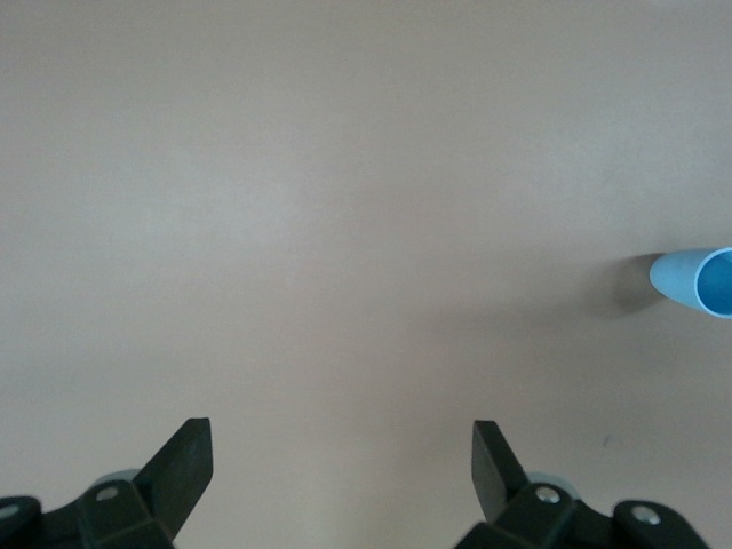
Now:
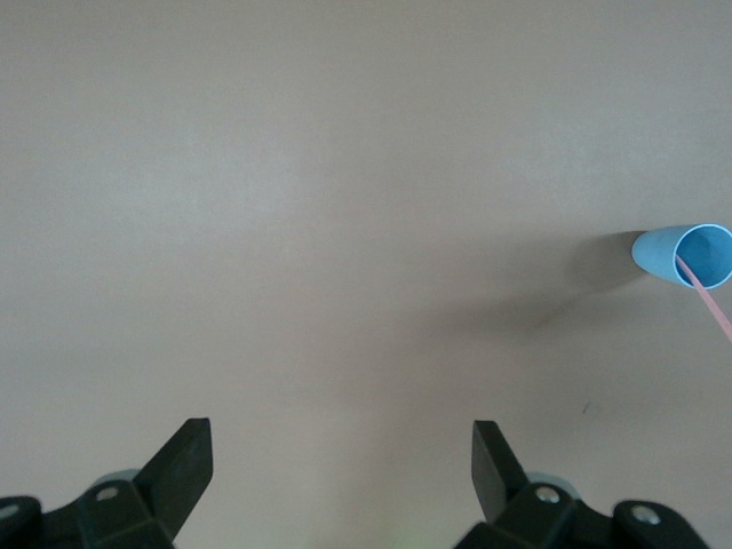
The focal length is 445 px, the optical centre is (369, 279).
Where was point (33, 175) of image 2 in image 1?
[35, 209]
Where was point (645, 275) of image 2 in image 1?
[665, 300]
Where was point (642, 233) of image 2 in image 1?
[659, 256]
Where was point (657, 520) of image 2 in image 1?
on the gripper
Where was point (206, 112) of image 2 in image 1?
[205, 142]
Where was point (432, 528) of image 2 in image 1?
out of view
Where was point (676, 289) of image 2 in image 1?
[700, 317]
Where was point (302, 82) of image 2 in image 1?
[302, 110]
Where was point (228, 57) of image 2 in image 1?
[226, 87]
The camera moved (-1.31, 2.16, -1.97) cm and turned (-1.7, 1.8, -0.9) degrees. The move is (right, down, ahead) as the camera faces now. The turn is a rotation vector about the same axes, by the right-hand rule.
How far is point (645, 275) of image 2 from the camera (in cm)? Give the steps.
Match in image 1: (665, 300)
Lens distortion: small
Corrected for the turn = (665, 300) rotated by (1.7, -1.8, 0.9) degrees = (645, 291)
Shift in y = 291 - 275 = 16 px
Pixels from centre = 291 - 279 = 12 px
Depth = (focal length * move down - pixels from centre * move ahead) / shift = (445 * 2.16 - 12 * (-1.97)) / 16 = (961.2 - (-23.64)) / 16 = 984.84 / 16 = 61.6 cm
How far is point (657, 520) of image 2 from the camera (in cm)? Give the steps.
Match in image 1: it moves with the camera, so can't triangulate
Depth by eye: about 9.2 cm
